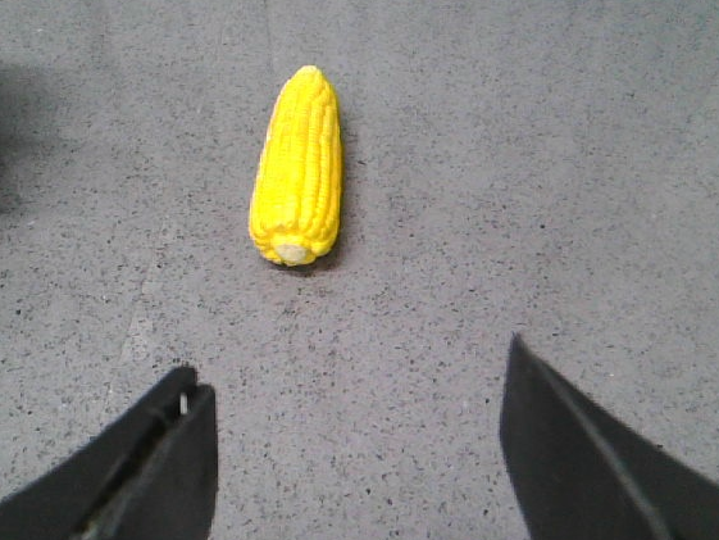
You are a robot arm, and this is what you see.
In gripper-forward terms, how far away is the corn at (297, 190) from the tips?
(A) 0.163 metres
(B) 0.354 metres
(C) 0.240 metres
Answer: (C)
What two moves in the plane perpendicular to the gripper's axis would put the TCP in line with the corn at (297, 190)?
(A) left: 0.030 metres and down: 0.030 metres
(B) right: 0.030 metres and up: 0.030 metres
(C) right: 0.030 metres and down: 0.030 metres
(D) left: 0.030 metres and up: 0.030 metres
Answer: (A)
